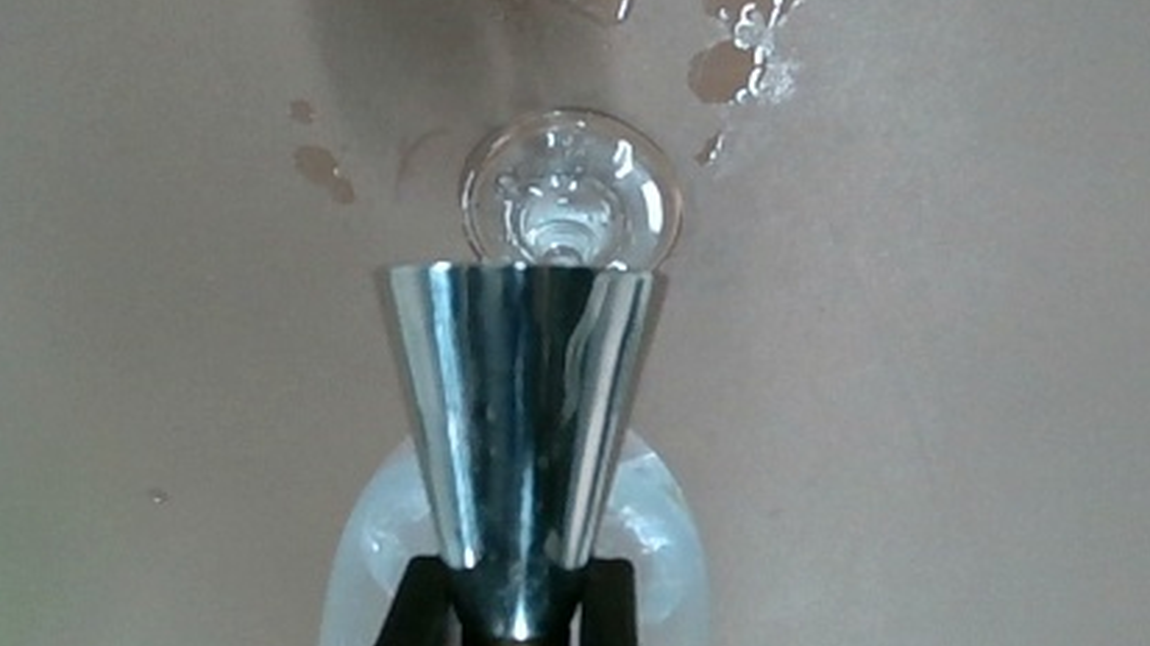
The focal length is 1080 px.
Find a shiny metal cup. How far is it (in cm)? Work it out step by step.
Location: (516, 355)
Edge pixels: (507, 639), (520, 266)
Size in pixels = √((520 − 507)² + (639 − 266)²) = 373 px
True size ≈ 4.7 cm
Distance = focal length × true size / size in pixels = 1080 × 4.7 / 373 = 13.6 cm
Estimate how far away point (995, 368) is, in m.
0.362
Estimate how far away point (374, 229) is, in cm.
34.5
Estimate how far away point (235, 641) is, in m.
0.490
